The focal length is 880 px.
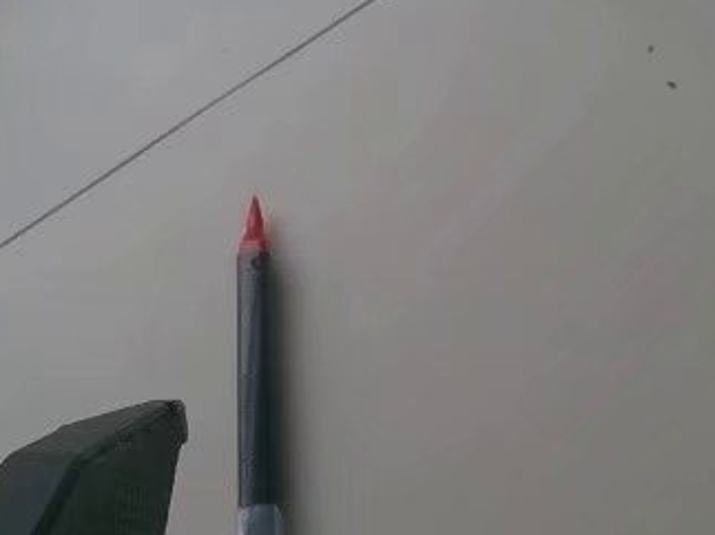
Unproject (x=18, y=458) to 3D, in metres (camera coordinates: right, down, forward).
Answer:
(-0.030, 0.017, 0.077)

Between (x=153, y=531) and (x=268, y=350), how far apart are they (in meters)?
0.13

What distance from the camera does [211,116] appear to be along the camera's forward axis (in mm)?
290

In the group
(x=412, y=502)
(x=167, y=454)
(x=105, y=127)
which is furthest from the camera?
(x=105, y=127)

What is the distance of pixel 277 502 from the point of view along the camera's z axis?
7.62 inches

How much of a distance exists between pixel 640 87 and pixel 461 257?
88 mm

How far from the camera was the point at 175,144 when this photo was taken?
0.28 metres

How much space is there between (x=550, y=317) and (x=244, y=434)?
0.263 ft

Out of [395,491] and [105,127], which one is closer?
[395,491]

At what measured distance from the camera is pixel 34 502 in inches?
2.73

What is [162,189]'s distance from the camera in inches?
10.60

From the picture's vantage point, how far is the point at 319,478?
196 mm

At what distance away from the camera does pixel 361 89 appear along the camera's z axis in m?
0.29

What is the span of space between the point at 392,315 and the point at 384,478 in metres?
0.05

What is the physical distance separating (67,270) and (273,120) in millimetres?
80

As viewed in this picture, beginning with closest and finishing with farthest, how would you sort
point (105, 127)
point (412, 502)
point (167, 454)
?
point (167, 454)
point (412, 502)
point (105, 127)

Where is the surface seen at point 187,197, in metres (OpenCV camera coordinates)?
(-0.050, -0.020, 0.265)

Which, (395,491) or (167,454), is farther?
(395,491)

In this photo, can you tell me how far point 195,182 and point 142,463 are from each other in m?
0.19

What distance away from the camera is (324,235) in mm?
246

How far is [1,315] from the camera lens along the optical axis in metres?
0.24

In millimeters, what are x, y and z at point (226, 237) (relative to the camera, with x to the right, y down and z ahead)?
(-37, -8, 252)
